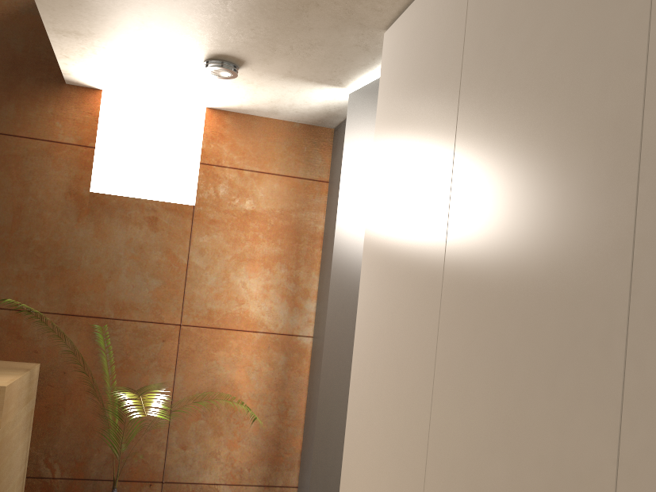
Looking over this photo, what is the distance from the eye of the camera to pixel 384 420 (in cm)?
231

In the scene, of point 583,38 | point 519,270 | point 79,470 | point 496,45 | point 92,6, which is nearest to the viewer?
point 583,38

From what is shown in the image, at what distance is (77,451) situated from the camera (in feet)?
13.0

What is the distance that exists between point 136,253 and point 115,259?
0.41ft

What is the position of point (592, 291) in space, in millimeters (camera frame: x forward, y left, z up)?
(1318, -496, -86)

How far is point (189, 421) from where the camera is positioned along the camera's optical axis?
4114mm

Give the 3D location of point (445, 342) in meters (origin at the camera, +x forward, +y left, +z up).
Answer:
(1.92, -0.32, -0.26)

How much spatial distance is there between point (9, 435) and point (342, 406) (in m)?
1.52

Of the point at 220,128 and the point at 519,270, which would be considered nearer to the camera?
the point at 519,270

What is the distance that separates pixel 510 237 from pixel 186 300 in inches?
112

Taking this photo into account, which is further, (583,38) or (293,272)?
(293,272)

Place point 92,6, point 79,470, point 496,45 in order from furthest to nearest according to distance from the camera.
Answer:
point 79,470
point 92,6
point 496,45

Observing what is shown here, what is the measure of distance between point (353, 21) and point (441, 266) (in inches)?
49.4

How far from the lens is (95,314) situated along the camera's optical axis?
158 inches

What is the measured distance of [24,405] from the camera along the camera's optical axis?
352 cm

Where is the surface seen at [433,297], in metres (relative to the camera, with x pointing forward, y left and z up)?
(2.04, -0.31, -0.15)

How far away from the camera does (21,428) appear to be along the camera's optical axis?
3.51 m

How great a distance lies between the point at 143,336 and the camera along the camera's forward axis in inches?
161

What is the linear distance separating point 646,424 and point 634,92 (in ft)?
1.92

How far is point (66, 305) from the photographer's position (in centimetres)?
399

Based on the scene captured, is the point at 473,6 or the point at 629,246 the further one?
the point at 473,6

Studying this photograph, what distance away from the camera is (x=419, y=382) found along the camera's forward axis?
2.06 metres

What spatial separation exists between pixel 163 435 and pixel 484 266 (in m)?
2.88
